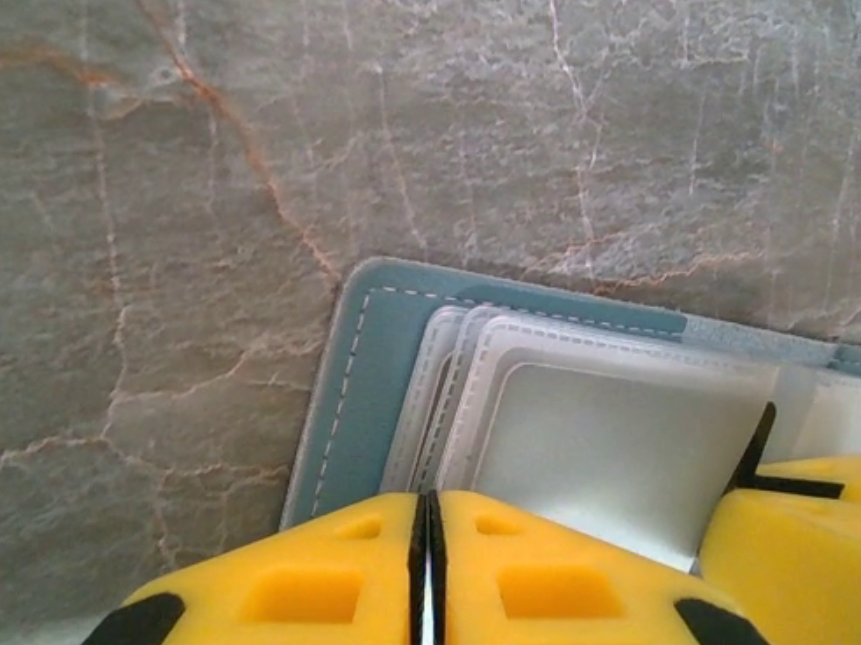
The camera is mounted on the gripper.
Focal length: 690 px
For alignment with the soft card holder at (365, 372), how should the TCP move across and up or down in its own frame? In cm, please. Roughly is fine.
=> Left 1 cm and up 2 cm.
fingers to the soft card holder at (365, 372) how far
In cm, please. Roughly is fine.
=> 2 cm.
